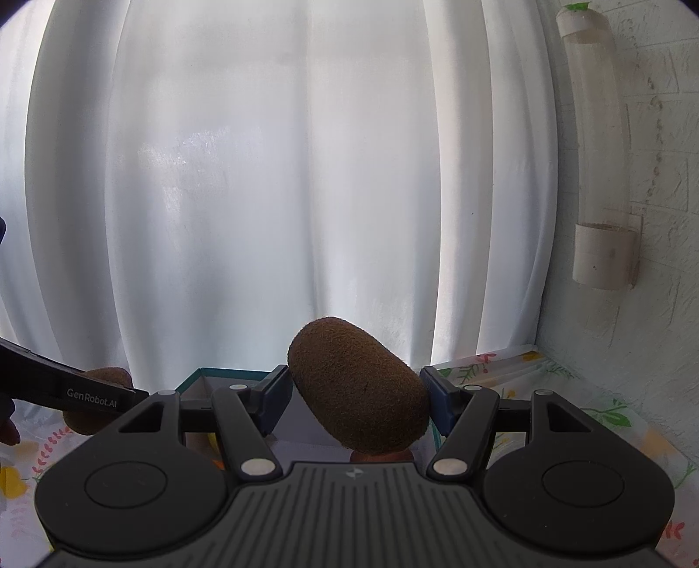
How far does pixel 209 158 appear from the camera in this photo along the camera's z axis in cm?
35.9

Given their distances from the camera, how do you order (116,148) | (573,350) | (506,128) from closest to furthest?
(116,148)
(506,128)
(573,350)

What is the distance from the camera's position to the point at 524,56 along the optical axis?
0.39m

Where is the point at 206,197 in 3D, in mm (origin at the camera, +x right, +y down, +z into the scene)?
(-189, -124, 377)

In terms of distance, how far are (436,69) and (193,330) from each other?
50.8cm

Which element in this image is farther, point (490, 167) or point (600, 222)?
point (490, 167)

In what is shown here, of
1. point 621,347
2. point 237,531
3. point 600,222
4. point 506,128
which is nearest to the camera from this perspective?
point 237,531

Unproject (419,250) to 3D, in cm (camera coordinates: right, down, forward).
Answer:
(9.2, -6.2, 45.3)

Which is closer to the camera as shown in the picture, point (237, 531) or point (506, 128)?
point (237, 531)

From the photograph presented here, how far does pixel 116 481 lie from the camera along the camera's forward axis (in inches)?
1.64

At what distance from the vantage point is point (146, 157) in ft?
1.09

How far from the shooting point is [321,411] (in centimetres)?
11.7

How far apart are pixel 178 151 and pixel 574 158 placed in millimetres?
577

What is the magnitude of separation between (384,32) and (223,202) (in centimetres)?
32.0

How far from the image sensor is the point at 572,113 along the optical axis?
373 millimetres

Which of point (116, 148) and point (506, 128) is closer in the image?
point (116, 148)

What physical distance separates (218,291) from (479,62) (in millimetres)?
503

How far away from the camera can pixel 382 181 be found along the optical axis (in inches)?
16.15

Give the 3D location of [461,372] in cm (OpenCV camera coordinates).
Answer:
(18.3, 13.2, 52.1)

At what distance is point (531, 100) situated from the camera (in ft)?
1.39

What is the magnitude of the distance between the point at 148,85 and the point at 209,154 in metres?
0.14

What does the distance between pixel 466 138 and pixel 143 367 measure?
1.937 feet

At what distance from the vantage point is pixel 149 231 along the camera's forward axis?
0.37m
